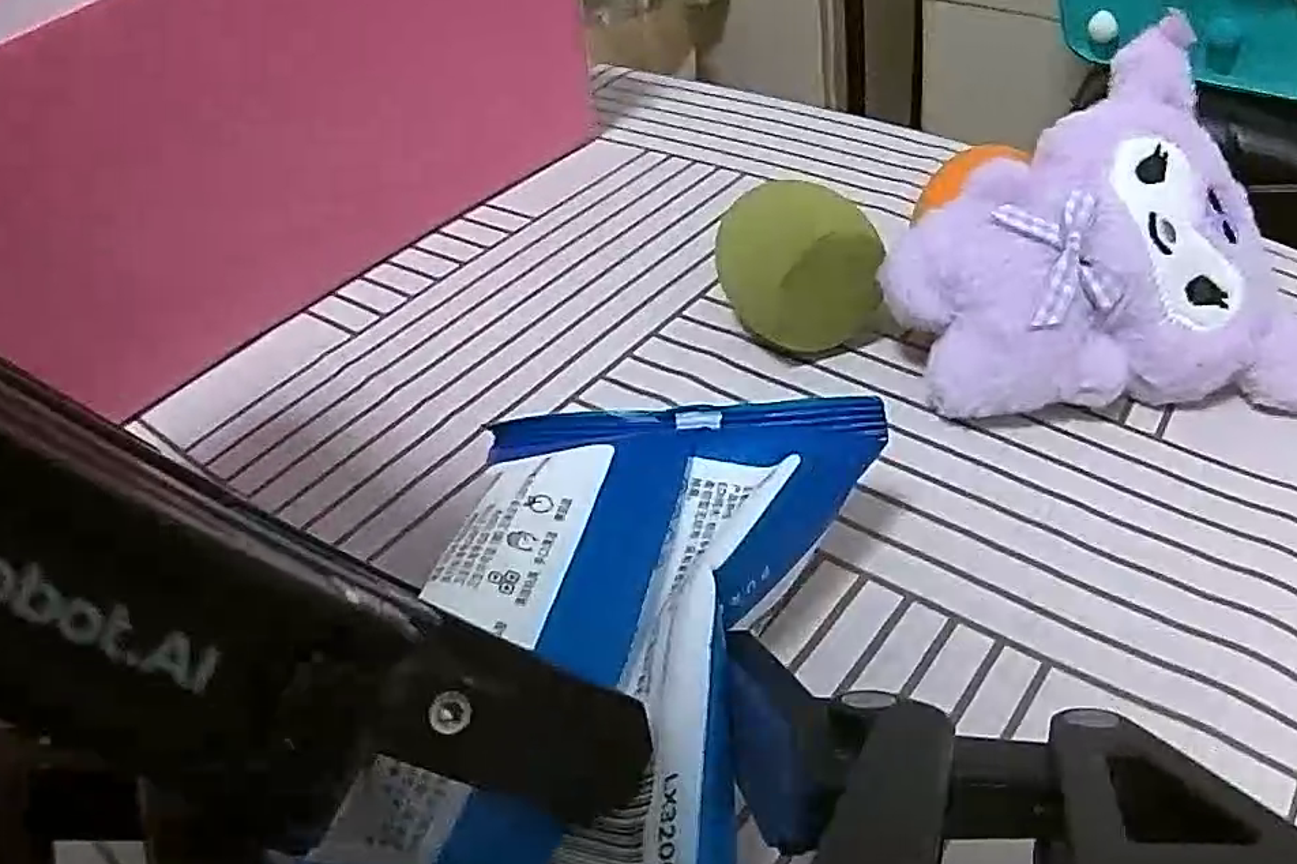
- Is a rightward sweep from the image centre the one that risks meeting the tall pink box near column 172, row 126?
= no
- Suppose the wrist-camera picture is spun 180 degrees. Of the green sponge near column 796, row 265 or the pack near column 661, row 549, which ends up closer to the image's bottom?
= the green sponge
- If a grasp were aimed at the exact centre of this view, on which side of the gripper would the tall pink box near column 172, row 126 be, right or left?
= left
